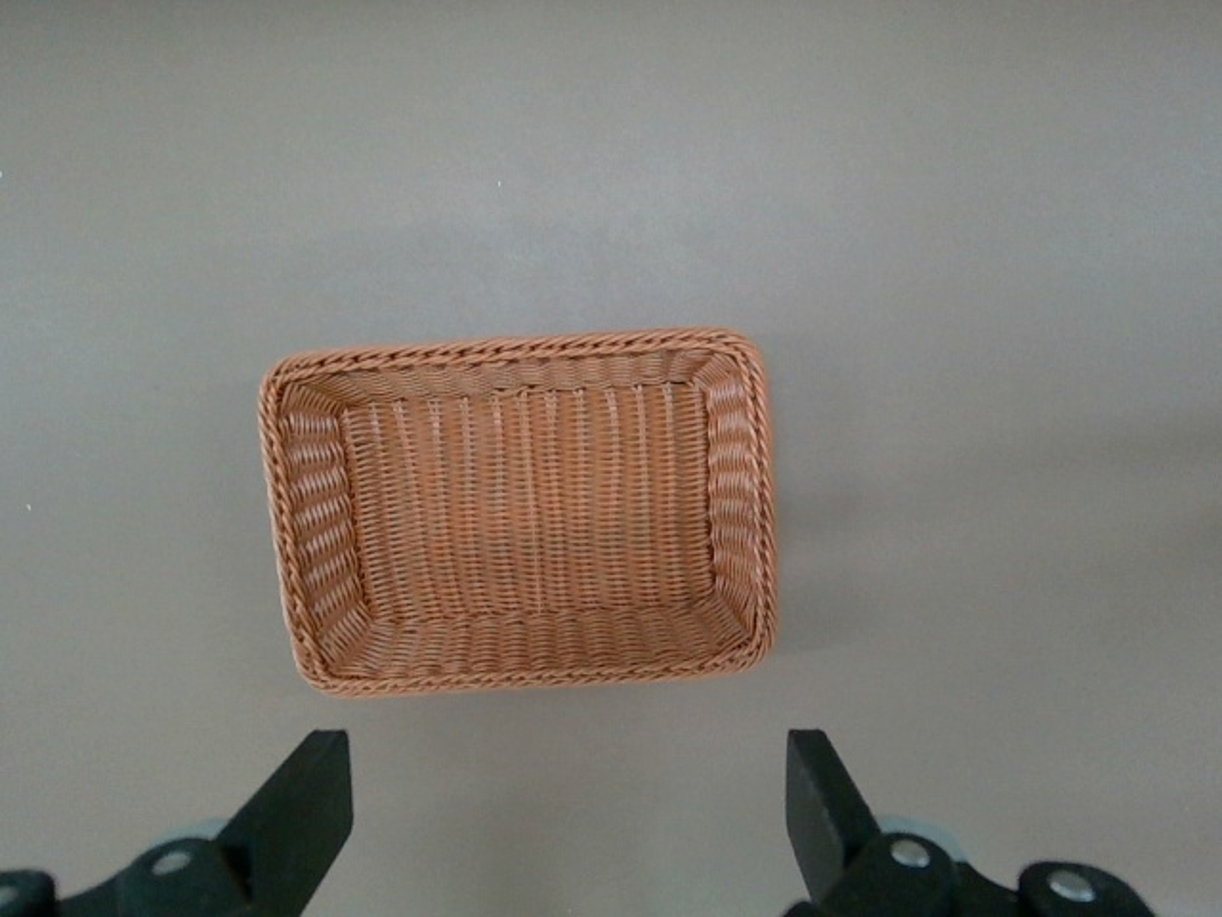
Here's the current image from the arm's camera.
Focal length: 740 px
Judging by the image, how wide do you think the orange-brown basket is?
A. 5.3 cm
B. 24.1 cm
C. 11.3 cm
B. 24.1 cm
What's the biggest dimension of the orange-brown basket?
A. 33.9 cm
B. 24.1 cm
A. 33.9 cm
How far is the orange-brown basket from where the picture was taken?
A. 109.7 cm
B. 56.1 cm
B. 56.1 cm
